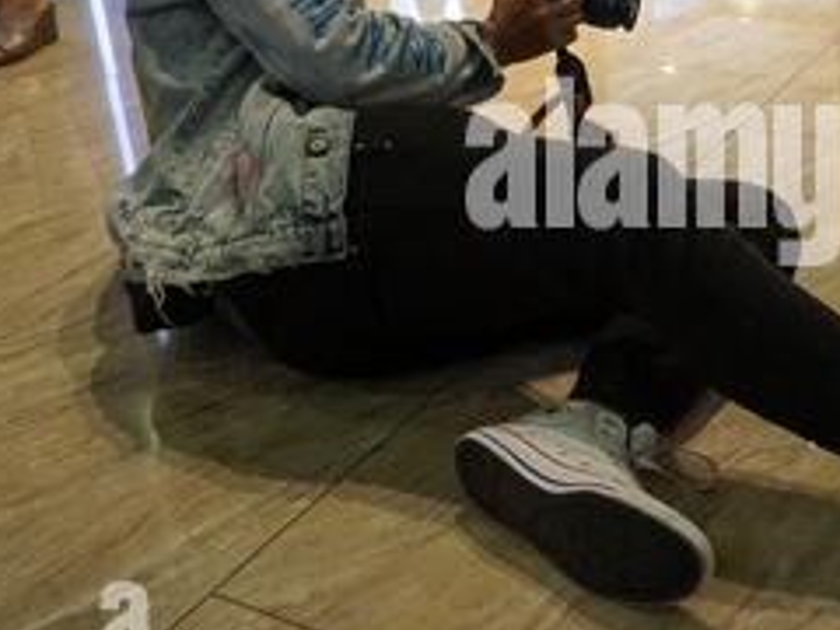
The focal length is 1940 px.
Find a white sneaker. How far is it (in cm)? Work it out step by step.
Location: (586, 502)
Opposite edges: (481, 428), (698, 586)
Apparent size = sqrt((698 - 481)^2 + (586 - 428)^2) = 268 px
Real size: about 27.4 cm
Depth = focal length * real size / apparent size = 1940 * 27.4 / 268 = 198.3 cm
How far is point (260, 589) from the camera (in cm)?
200.6
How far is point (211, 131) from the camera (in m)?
2.187
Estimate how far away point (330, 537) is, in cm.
208.1
